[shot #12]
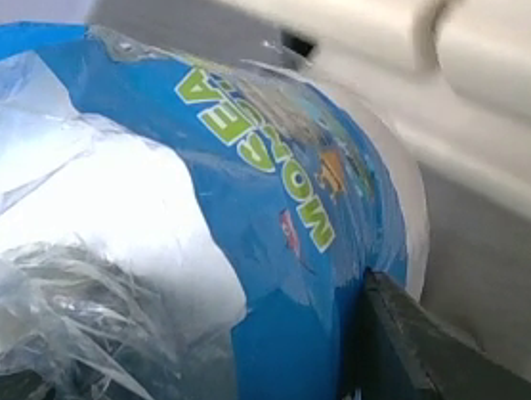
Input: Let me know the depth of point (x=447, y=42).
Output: 19.8 centimetres
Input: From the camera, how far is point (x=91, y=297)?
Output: 10.4 centimetres
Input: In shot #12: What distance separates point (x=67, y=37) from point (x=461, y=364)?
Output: 8.1 centimetres
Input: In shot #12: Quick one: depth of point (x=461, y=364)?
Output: 9.3 centimetres
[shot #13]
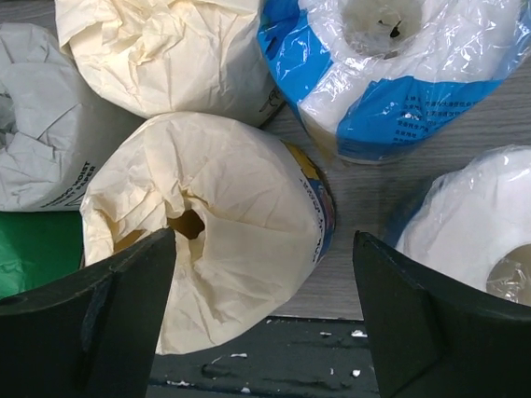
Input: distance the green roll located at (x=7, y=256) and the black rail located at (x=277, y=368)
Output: 19.2 centimetres
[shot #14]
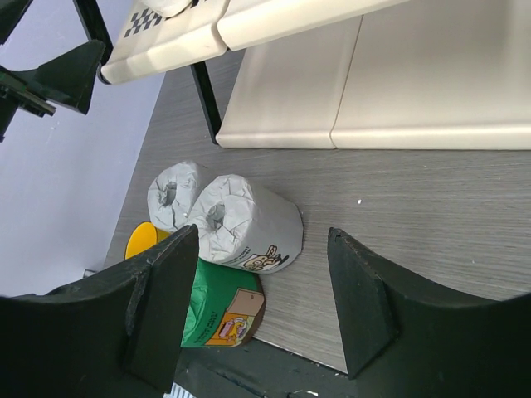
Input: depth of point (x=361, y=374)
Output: 9.7 centimetres
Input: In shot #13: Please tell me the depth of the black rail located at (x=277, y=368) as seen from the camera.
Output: 27.1 centimetres
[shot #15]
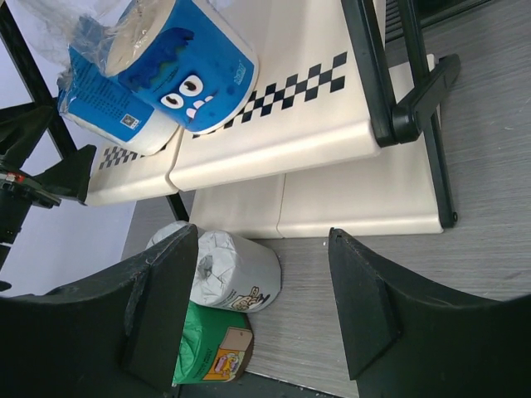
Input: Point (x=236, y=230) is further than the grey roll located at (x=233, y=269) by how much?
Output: 15.5 centimetres
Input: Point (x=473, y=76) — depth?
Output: 41.9 centimetres
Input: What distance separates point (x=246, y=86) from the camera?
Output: 31.4 centimetres
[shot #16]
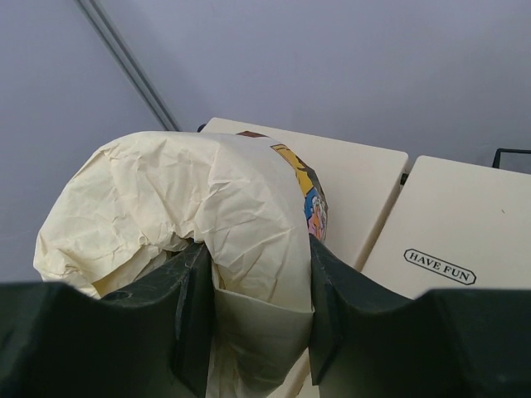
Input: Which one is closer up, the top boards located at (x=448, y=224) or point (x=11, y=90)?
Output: the top boards located at (x=448, y=224)
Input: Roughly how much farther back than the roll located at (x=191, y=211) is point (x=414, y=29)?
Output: 29.6 centimetres
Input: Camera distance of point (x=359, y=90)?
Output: 51.3 centimetres
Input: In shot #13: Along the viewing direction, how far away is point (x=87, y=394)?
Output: 8.0 centimetres
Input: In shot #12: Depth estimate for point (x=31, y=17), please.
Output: 77.6 centimetres
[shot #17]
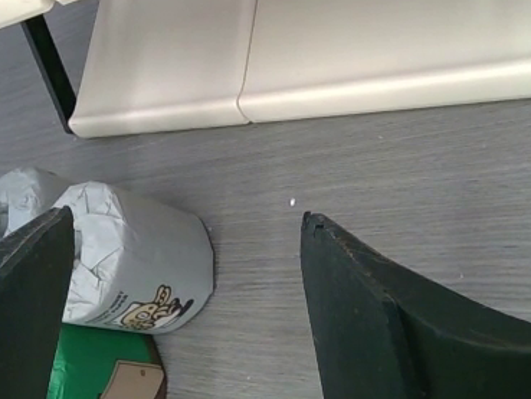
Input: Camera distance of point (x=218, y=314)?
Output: 45.2 centimetres
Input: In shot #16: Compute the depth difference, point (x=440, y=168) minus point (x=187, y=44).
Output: -34.4 centimetres
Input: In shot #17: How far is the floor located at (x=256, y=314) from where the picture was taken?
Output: 43.4 centimetres
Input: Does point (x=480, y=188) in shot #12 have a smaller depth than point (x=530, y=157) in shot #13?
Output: no
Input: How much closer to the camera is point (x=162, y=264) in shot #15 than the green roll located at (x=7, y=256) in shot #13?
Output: 9.5 centimetres
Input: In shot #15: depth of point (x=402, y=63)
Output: 46.8 centimetres
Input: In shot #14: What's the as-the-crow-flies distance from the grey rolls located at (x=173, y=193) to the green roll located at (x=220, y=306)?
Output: 17.0 centimetres
